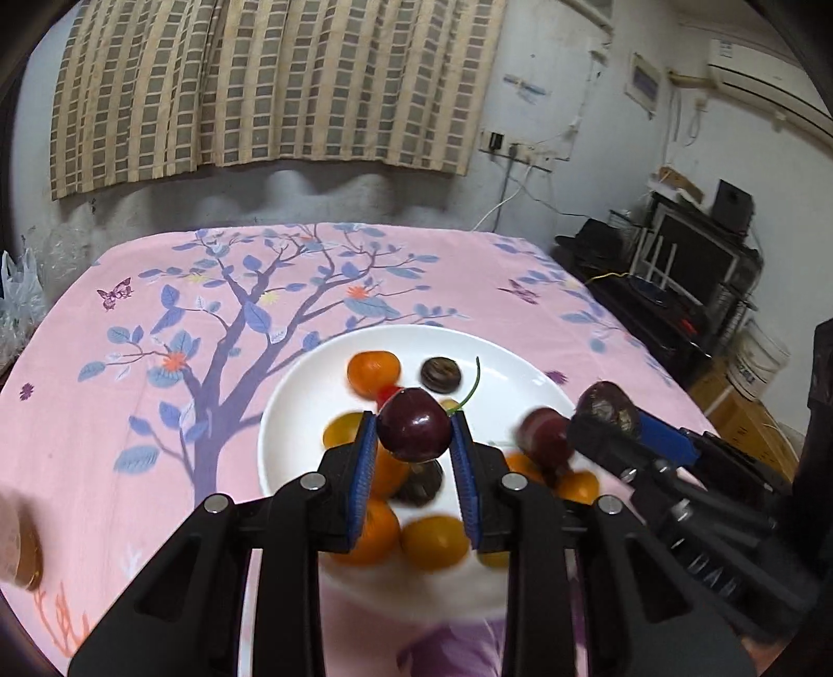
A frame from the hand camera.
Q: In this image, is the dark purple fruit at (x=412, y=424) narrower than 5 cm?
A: yes
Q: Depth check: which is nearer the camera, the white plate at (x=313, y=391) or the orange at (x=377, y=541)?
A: orange
